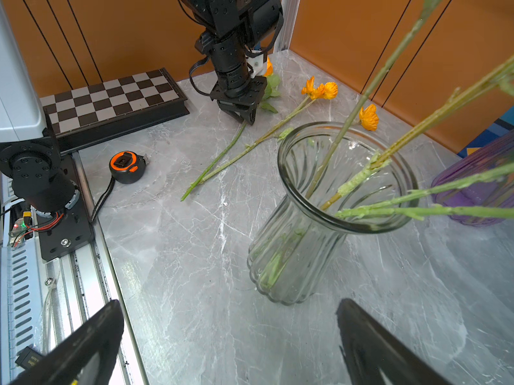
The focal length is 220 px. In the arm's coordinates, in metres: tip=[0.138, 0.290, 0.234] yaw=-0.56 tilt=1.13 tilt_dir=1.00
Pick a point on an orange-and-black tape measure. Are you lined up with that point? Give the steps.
Orange-and-black tape measure: at (127, 165)
Spot straight below the gripper: (223, 345)
Gap right in the picture ≈ -0.178 m
Gap up in the picture ≈ 0.251 m
Picture right, in the arm's axes = (cos(yaw), sin(yaw)) = (cos(-0.56), sin(-0.56)) = (0.847, -0.531)
Picture up, in the arm's axes = (-sin(yaw), cos(yaw)) = (0.531, 0.847)
Move = gap right × picture right + gap up × picture up = -0.178 × (0.847, -0.531) + 0.251 × (0.531, 0.847) = (-0.017, 0.307) m
Target = tip + move = (0.138, 0.290) + (-0.017, 0.307) = (0.121, 0.597) m
Distance to move = √((-0.017)² + 0.307²) = 0.307 m
Lined up (within 0.02 m)? 0.307 ≥ 0.02, so no
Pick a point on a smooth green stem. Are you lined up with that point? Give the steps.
Smooth green stem: at (229, 146)
Spot straight below the gripper: (223, 345)
Gap right in the picture ≈ 0.009 m
Gap up in the picture ≈ 0.334 m
Picture right, in the arm's axes = (cos(yaw), sin(yaw)) = (cos(-0.56), sin(-0.56)) = (0.847, -0.531)
Picture up, in the arm's axes = (-sin(yaw), cos(yaw)) = (0.531, 0.847)
Move = gap right × picture right + gap up × picture up = 0.009 × (0.847, -0.531) + 0.334 × (0.531, 0.847) = (0.185, 0.278) m
Target = tip + move = (0.138, 0.290) + (0.185, 0.278) = (0.323, 0.568) m
Distance to move = √(0.185² + 0.278²) = 0.334 m
Lined up (within 0.02 m)? 0.334 ≥ 0.02, so no
